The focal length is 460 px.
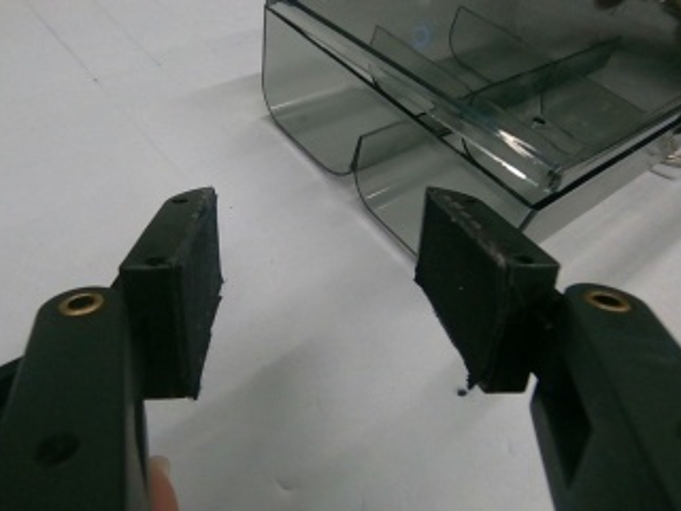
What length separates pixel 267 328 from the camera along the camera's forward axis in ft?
0.424

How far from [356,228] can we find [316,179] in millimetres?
27

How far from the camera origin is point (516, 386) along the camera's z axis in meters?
0.080

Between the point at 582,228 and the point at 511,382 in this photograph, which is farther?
the point at 582,228

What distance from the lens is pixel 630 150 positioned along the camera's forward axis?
0.147 metres

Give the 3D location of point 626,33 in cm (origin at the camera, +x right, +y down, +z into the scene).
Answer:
(14.0, -11.0, 24.1)

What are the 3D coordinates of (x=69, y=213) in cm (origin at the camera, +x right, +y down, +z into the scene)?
(-8.7, -1.3, 13.9)

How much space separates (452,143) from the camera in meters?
0.128

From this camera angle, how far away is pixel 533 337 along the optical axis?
0.253 ft

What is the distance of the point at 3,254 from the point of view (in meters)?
0.125

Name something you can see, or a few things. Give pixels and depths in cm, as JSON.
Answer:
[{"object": "box", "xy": [441, 118], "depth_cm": 12.9}]

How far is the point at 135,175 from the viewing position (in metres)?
0.154

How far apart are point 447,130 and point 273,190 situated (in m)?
0.065

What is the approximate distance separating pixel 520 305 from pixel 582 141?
0.169m

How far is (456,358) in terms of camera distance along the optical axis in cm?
13.7

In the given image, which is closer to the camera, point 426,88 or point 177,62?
point 426,88

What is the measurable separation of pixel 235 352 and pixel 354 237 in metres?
0.058

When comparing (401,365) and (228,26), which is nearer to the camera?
(401,365)
